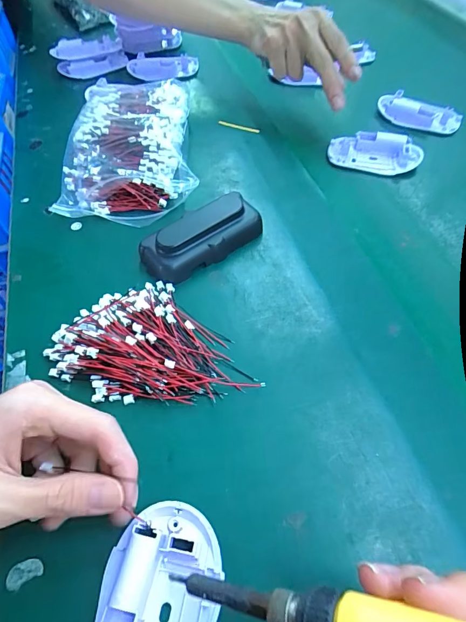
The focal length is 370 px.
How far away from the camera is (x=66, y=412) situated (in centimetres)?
19.3

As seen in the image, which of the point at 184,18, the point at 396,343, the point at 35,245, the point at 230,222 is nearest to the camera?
the point at 396,343

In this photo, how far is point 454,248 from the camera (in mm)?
334

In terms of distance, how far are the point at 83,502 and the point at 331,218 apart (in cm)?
29.6

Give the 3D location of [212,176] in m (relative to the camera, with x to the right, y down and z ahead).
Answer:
(-0.022, -0.140, 0.387)

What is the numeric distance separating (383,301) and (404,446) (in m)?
0.111

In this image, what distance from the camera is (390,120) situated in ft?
1.421

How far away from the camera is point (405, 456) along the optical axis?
233 millimetres

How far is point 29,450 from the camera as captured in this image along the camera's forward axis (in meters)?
0.224

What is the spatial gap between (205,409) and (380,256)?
202 mm

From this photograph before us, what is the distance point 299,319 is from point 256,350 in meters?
0.043

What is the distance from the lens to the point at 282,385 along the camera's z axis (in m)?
0.258

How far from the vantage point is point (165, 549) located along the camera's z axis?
0.662 ft

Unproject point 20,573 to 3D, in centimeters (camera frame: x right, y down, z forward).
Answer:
(-11.8, 14.5, 20.6)

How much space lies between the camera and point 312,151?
41.5 cm

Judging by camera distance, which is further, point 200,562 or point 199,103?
point 199,103

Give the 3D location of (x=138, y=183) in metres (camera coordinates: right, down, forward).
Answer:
(-0.091, -0.122, 0.357)

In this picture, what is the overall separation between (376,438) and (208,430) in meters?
0.108

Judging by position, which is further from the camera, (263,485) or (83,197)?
(83,197)

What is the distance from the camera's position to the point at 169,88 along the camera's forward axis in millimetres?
413

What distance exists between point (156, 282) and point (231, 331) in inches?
3.06

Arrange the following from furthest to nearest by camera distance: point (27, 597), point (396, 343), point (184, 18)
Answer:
point (184, 18)
point (396, 343)
point (27, 597)

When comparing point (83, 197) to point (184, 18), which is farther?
point (184, 18)
